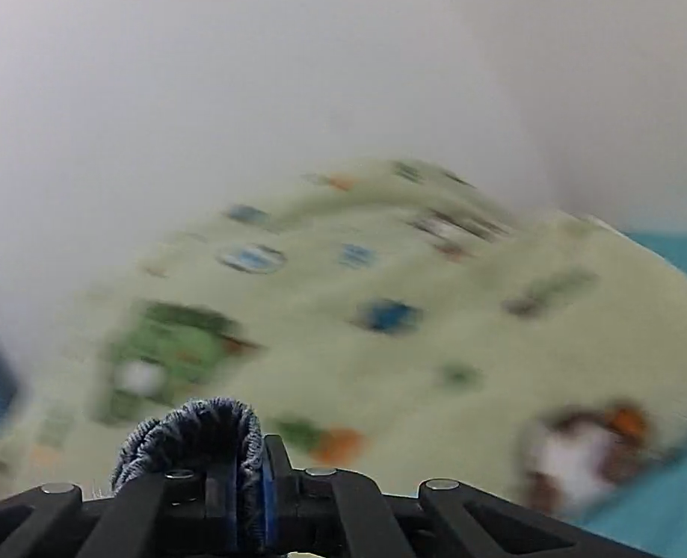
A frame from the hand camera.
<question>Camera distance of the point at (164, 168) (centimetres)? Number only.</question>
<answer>103.0</answer>
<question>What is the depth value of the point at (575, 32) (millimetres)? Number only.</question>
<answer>635</answer>
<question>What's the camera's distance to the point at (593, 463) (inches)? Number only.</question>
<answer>12.3</answer>
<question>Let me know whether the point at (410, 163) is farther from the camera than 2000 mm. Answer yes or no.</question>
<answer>no</answer>
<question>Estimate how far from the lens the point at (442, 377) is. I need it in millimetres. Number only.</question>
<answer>443</answer>
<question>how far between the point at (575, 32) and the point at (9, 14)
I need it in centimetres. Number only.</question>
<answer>109.0</answer>
